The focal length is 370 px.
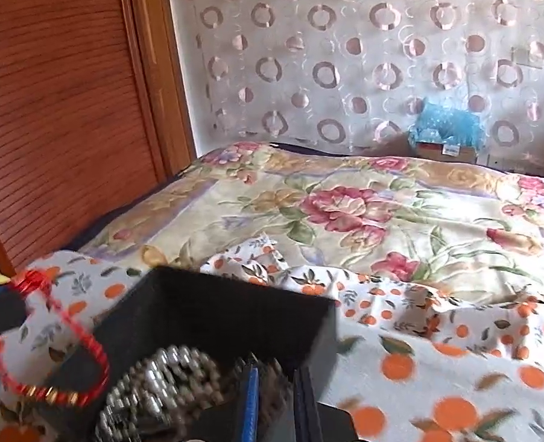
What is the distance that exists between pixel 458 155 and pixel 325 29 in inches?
36.09

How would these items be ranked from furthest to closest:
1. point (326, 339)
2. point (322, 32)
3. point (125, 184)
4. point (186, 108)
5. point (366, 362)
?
point (186, 108)
point (322, 32)
point (125, 184)
point (366, 362)
point (326, 339)

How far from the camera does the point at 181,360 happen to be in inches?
8.50

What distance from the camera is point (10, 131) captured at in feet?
2.51

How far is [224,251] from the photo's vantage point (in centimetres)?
84.0

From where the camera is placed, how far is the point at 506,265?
0.71 metres

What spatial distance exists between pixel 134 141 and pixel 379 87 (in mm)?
1246

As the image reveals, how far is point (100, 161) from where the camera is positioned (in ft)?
3.54

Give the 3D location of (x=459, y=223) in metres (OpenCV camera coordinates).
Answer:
(0.489, -0.009, 0.887)

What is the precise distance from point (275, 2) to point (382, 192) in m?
1.33

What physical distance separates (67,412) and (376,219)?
0.88 m

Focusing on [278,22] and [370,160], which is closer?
[370,160]

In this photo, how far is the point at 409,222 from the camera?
0.92 m

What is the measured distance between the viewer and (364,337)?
23.3 cm

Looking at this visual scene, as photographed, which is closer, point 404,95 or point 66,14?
point 66,14

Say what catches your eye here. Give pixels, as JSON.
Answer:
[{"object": "cord", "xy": [99, 360]}]

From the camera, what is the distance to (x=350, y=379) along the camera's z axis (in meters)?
0.21

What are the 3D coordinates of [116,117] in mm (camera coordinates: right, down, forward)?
(-503, -355, 1119)
